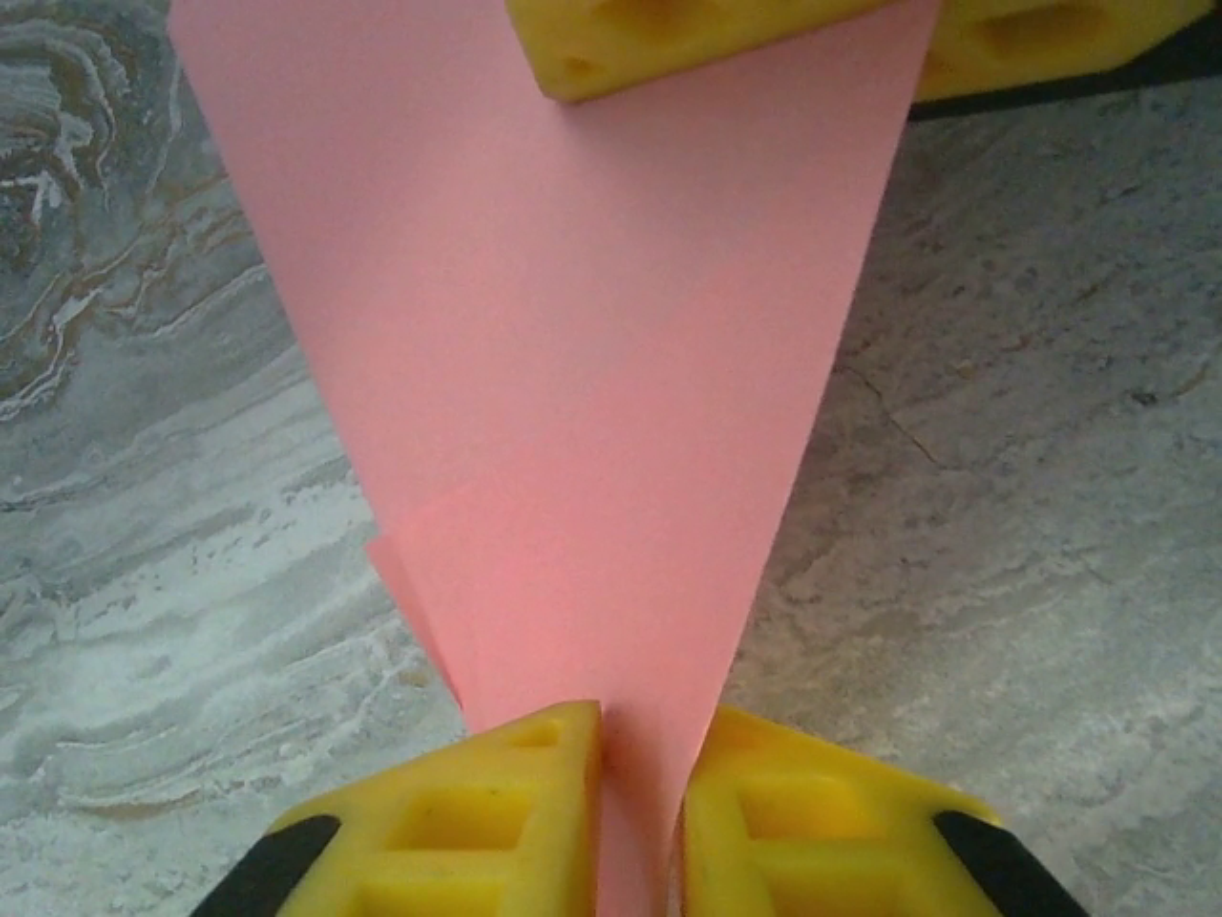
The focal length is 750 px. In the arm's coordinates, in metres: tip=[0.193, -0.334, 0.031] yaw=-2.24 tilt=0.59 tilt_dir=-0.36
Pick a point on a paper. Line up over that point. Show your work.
Paper: pixel (566, 316)
Going straight down, the gripper lands at: (630, 741)
Error right in the image ~ -0.010 m
Error up in the image ~ 0.057 m
Image right, in the arm's axes = (cos(yaw), sin(yaw)) = (cos(-2.24), sin(-2.24)) = (-0.620, -0.784)
Image up, in the arm's axes = (-sin(yaw), cos(yaw)) = (0.784, -0.620)
Move = error right * image right + error up * image up = -0.010 * (-0.620, -0.784) + 0.057 * (0.784, -0.620) = (0.051, -0.028) m
Goal = tip + move = (0.193, -0.334) + (0.051, -0.028) = (0.244, -0.362) m
Length of the move = sqrt(0.051**2 + (-0.028)**2) = 0.058 m
Lined up before moving (within 0.02 m)? 0.058 >= 0.02, so no
